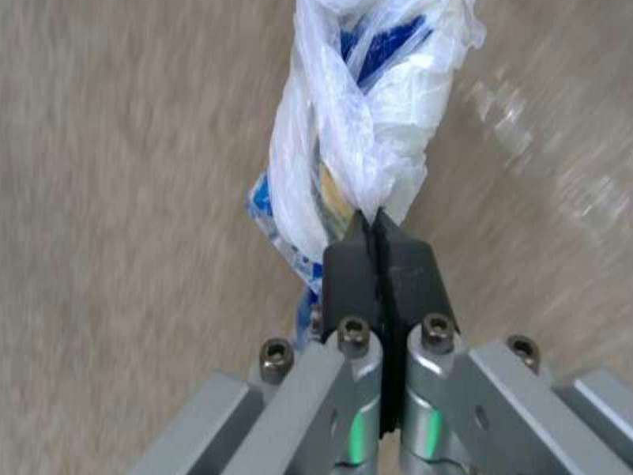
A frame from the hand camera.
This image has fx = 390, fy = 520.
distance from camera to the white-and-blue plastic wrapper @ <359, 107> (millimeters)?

~129 mm.

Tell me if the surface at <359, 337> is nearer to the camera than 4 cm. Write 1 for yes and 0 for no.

0

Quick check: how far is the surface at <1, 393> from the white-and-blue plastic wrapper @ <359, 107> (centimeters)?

~25.2 cm.

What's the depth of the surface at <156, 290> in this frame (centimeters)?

~20.4 cm.

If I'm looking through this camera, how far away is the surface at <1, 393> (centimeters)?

~24.0 cm.

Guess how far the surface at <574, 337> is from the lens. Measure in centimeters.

~14.4 cm.

